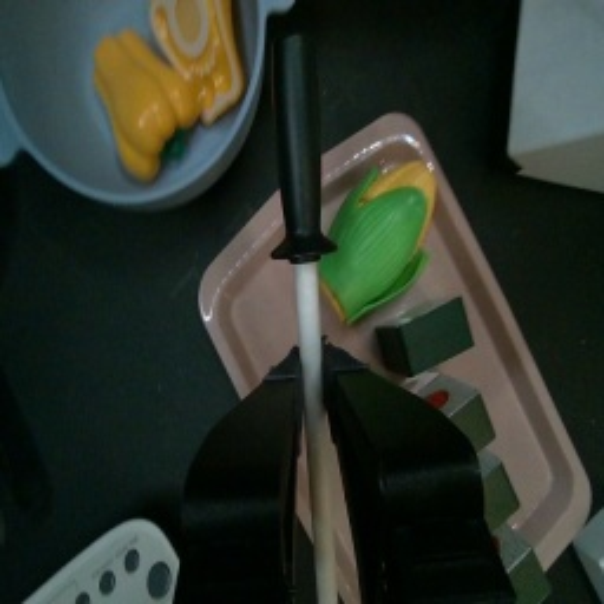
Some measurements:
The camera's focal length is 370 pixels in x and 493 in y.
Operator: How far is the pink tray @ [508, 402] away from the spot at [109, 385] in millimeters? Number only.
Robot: 270
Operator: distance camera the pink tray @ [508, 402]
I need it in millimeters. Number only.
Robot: 256
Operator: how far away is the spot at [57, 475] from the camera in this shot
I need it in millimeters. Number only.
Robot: 237
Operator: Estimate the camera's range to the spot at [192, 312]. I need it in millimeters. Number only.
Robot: 241
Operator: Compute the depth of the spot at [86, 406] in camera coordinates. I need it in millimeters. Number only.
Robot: 238
